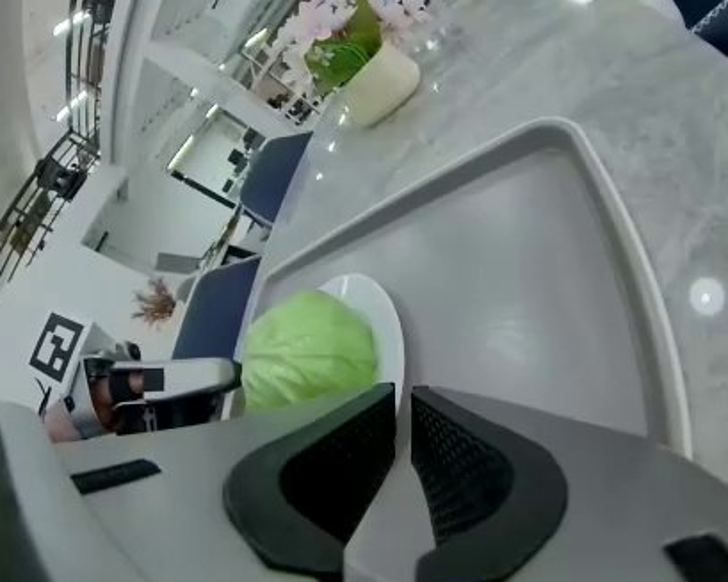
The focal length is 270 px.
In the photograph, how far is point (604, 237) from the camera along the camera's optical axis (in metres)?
0.095

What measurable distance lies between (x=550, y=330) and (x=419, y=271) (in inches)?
3.72

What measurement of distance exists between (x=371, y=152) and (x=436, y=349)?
11.86 inches

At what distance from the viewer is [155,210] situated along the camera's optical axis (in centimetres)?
401.2

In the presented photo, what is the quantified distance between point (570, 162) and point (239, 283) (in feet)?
2.150

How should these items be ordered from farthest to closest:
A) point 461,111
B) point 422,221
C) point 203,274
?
1. point 203,274
2. point 461,111
3. point 422,221

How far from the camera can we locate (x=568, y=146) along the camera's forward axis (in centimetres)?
10.8

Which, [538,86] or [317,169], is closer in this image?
[538,86]

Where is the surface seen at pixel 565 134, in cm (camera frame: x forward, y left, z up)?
(10.6, -10.9, 8.4)

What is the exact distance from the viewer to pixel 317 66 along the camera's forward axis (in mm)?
284

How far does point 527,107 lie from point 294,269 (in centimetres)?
30.5

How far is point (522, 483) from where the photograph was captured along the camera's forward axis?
4.8cm

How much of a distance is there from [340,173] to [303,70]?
162 millimetres

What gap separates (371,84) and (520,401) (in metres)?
0.404

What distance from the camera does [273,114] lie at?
8.212ft

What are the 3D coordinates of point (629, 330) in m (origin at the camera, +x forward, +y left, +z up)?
(0.080, -0.107, -0.020)

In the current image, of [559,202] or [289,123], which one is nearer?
[559,202]

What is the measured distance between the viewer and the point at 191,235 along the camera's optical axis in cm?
437.7

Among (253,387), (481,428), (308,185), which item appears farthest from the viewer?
(308,185)

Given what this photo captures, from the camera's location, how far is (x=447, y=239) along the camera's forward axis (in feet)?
0.557

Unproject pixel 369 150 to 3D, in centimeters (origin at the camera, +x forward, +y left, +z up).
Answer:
(35.3, -0.4, 20.1)

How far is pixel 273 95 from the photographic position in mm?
2593
